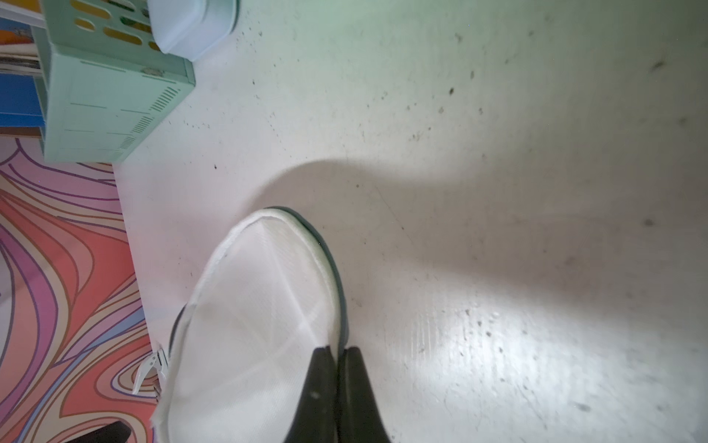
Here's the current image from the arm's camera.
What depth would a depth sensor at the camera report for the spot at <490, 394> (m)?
approx. 0.114m

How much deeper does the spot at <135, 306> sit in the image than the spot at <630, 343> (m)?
approx. 0.453m

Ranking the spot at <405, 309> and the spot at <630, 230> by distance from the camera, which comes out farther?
the spot at <405, 309>

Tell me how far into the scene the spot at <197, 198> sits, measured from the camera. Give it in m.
approx. 0.270m

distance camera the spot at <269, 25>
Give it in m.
approx. 0.162m

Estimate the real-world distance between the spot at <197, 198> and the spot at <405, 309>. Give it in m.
approx. 0.245m

